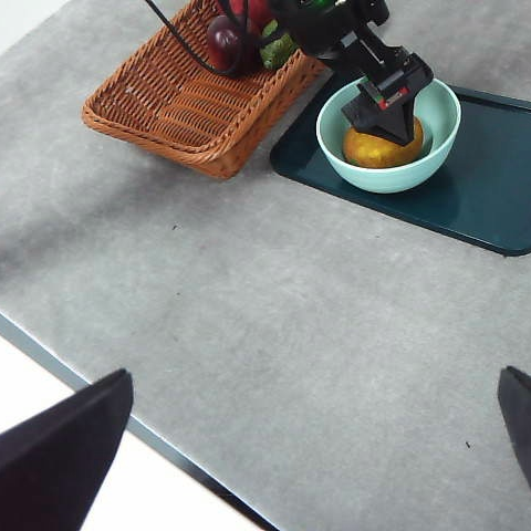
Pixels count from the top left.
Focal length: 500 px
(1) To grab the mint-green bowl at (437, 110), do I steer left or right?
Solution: right
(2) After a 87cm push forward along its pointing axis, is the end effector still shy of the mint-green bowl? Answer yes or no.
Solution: no
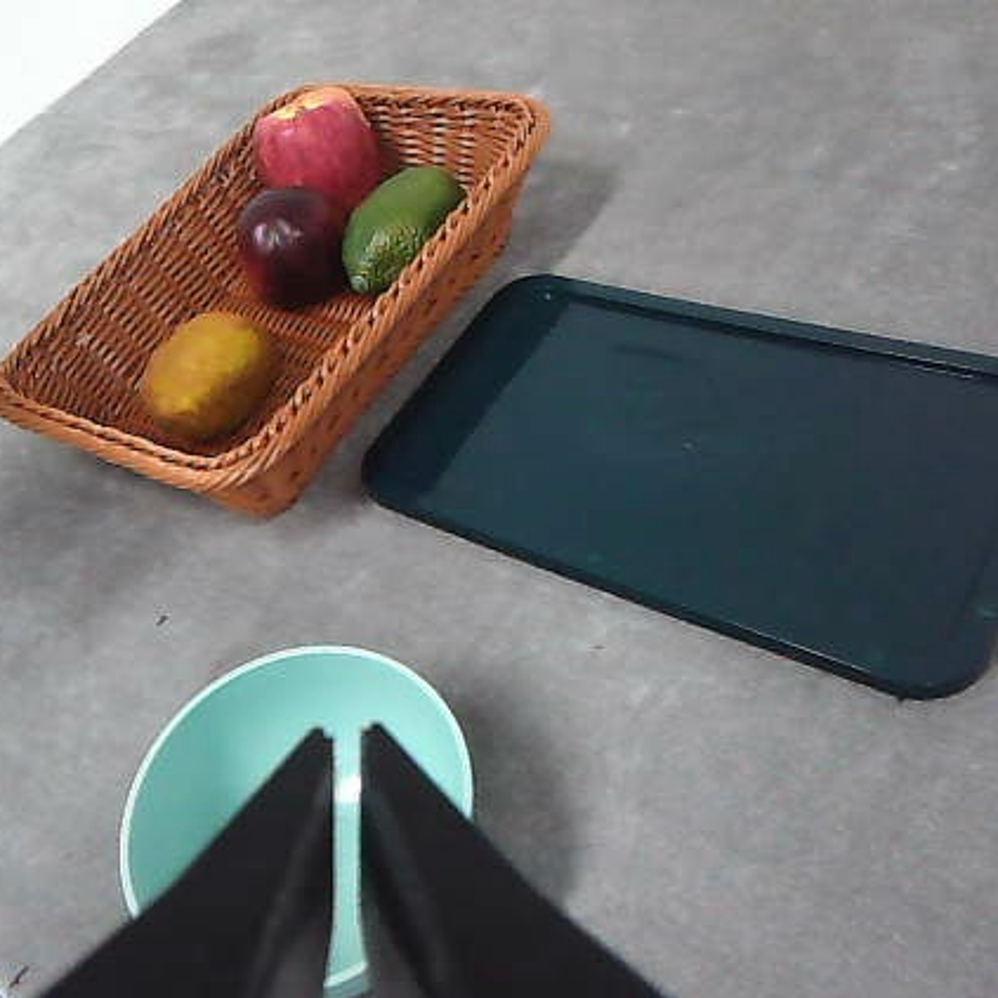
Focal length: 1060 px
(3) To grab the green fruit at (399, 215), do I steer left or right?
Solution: right
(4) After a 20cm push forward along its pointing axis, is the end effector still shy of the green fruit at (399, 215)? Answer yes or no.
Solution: yes
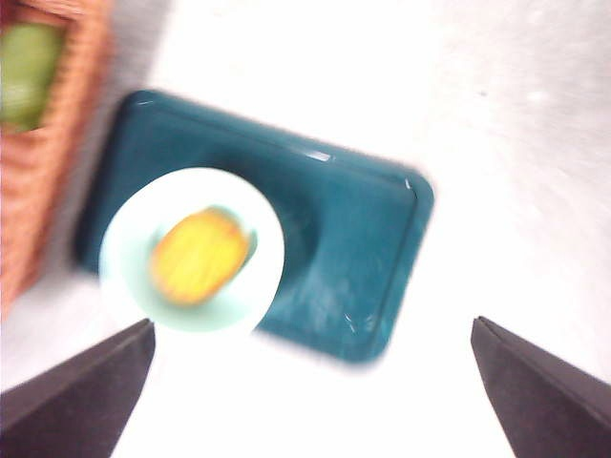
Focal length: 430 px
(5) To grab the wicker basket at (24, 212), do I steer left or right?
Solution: left
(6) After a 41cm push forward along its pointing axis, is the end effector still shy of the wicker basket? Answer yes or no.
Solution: no
